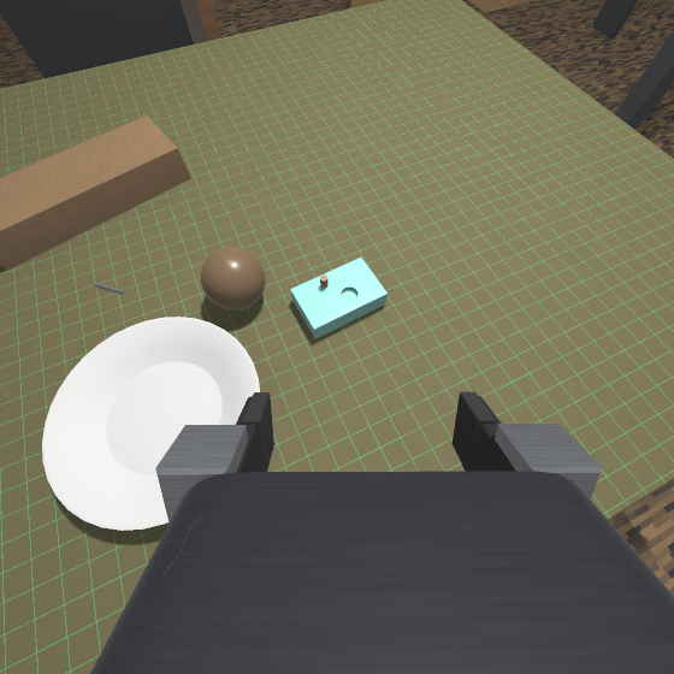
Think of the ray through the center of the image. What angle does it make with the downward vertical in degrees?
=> 26°.
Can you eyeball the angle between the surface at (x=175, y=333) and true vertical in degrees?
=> 59°.
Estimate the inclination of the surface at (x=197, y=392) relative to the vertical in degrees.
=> 90°.
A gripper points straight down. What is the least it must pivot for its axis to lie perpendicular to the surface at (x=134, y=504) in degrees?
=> 31°.
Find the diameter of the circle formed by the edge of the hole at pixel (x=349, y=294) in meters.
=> 0.018 m.
